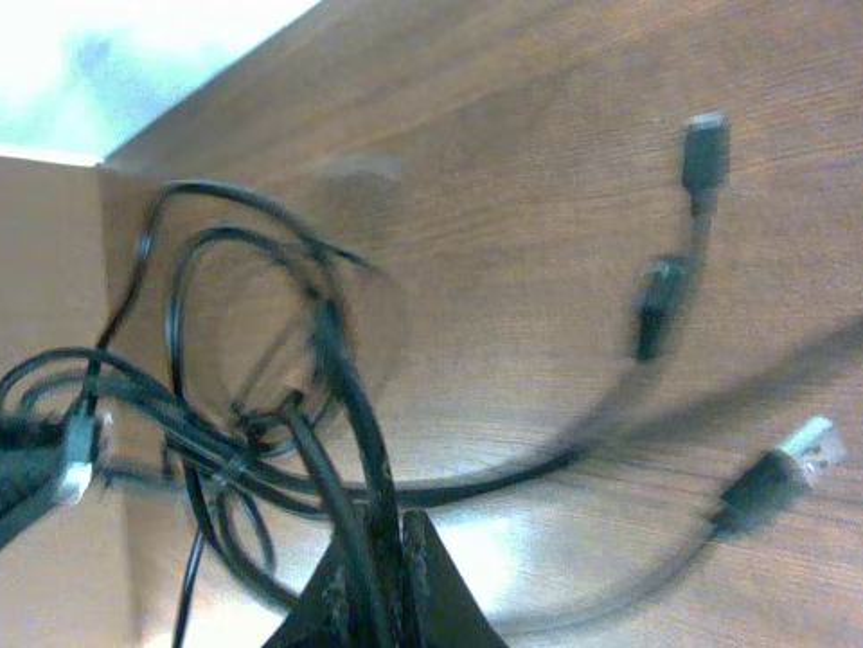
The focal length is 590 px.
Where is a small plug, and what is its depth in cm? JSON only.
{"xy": [799, 461], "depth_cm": 28.8}
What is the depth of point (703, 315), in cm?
31.5
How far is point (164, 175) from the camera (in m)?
0.784
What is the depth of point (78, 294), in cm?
95.2
